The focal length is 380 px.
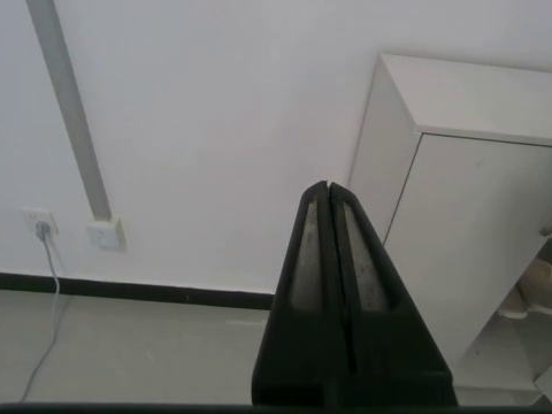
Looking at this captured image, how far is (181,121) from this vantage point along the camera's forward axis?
0.61m

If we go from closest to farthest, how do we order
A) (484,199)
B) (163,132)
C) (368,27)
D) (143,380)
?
(484,199) → (368,27) → (163,132) → (143,380)

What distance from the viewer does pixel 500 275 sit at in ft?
1.59

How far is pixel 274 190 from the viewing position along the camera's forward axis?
0.69m

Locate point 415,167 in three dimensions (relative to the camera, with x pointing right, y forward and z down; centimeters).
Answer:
(13.8, 36.7, -3.9)

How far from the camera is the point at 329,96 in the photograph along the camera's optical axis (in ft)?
1.88

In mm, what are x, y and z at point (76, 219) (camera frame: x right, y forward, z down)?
(-389, 760, 24)

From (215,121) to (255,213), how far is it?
19.7cm

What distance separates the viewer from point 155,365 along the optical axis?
802 millimetres

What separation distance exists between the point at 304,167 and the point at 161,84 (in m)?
0.26

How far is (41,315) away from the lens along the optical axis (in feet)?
2.84

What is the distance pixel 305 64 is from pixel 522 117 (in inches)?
11.57

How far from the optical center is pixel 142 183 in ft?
2.28

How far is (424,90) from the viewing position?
42.1 cm

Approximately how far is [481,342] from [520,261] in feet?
1.24

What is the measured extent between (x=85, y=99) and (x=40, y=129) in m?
0.10

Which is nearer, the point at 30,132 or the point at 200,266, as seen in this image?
the point at 30,132

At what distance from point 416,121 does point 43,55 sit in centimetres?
51.5

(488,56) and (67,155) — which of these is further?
(67,155)

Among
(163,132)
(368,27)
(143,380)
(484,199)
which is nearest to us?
(484,199)

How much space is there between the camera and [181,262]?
82.5 cm

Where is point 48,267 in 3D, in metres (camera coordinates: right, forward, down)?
(-0.499, 0.857, 0.133)

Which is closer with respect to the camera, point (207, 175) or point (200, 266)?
point (207, 175)
